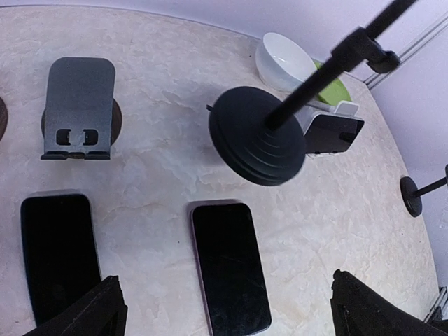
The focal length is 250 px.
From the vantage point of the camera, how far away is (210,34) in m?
0.409

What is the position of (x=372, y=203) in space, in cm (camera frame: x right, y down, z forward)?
(29.0, 6.8, 42.3)

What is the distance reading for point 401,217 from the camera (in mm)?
466

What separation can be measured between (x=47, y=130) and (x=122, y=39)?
201mm

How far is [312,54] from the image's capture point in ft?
1.951

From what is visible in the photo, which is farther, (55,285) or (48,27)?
(48,27)

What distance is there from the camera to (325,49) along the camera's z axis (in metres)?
0.578

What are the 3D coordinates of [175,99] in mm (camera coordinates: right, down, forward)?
(-64, -90, 310)

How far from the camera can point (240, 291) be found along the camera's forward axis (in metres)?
0.232

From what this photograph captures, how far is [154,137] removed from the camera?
0.273 metres

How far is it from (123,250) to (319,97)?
0.451 metres

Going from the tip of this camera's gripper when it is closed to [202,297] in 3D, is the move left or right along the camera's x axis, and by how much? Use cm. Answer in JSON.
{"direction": "left", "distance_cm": 2.3}

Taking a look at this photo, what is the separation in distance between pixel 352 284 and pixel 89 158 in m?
0.235

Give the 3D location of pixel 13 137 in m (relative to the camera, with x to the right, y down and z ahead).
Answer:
(-0.223, -0.033, 0.193)

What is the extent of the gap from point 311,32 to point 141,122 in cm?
48.1

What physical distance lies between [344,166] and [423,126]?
0.454 m

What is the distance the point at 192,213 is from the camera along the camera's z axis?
24.5 centimetres

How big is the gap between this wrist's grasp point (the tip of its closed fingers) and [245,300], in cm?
16.2

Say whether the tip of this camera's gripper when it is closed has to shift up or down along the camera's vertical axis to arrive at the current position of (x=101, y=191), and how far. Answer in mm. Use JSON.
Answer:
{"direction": "up", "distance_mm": 28}

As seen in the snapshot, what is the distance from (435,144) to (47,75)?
915 mm

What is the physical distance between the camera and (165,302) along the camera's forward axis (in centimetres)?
20.3

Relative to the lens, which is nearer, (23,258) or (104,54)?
(23,258)

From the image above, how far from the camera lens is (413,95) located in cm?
61.3

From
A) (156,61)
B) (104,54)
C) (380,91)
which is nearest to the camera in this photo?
(104,54)

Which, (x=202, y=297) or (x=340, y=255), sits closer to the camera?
(x=202, y=297)

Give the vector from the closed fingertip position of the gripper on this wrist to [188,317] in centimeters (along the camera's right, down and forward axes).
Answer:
(-3.6, 9.2, 11.1)

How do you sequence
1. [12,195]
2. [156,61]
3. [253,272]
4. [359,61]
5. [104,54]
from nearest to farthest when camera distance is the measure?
[359,61] < [12,195] < [253,272] < [104,54] < [156,61]
